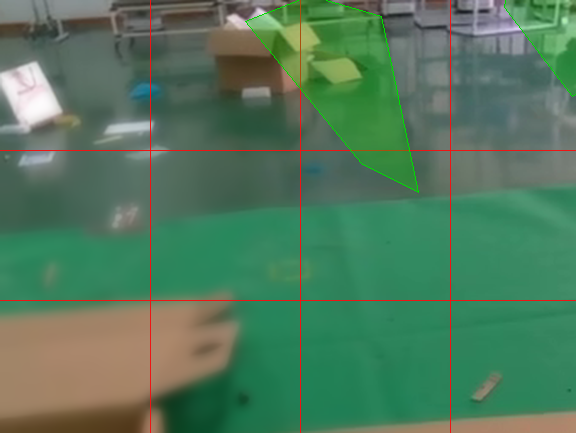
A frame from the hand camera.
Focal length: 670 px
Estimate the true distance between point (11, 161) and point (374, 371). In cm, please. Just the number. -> 345
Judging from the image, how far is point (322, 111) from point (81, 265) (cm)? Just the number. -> 342
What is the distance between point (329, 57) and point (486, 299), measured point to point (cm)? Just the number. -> 436
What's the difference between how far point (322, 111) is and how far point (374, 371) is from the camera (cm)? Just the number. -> 354
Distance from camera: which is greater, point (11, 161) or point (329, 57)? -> point (329, 57)
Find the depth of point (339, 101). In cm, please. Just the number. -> 425
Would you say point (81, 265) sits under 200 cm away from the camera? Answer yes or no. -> Yes.
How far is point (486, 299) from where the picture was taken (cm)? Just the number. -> 56
